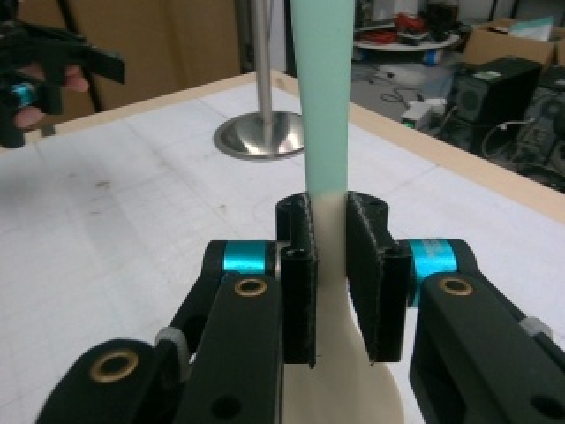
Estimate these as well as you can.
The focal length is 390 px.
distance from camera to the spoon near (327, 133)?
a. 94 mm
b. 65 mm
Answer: a
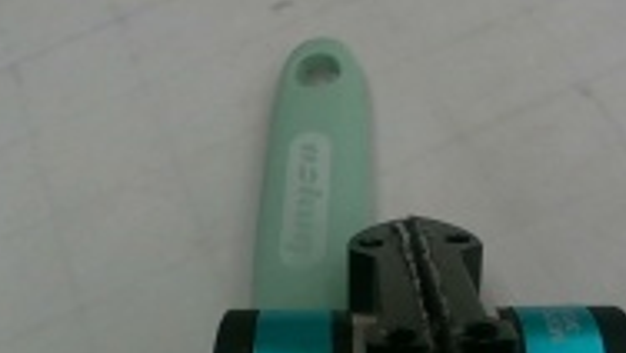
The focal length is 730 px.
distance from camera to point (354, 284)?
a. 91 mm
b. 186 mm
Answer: a
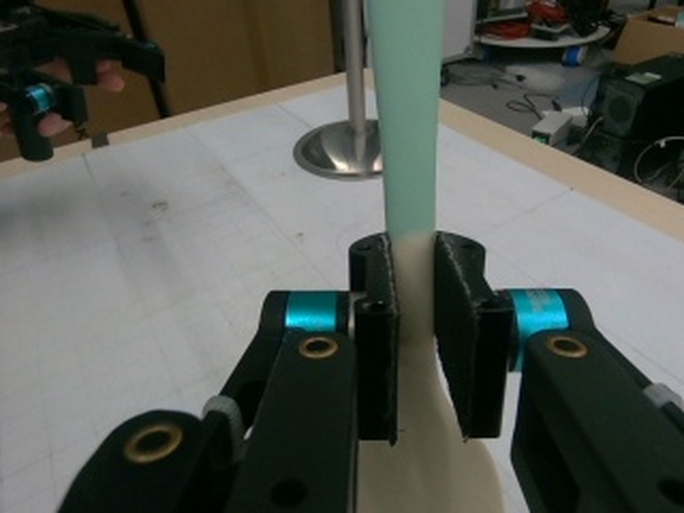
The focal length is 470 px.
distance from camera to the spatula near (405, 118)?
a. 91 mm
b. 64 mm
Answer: a
